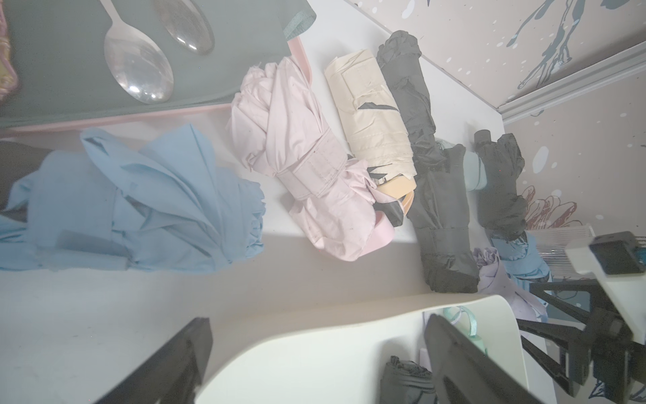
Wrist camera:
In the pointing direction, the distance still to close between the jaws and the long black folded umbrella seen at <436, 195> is 19 cm.
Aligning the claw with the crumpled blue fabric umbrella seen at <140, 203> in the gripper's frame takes 9 cm to the left and 3 cm up.
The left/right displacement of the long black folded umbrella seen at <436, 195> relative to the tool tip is 15 cm to the right.
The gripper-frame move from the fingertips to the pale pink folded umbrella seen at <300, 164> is 1 cm to the left, 3 cm up and 11 cm forward.
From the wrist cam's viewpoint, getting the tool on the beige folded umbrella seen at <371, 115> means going up.
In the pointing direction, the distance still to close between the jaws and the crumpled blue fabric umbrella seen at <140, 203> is 4 cm.
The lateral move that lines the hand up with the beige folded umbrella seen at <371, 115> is 6 cm to the right.
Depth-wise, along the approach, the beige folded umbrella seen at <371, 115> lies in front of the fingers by 20 cm.
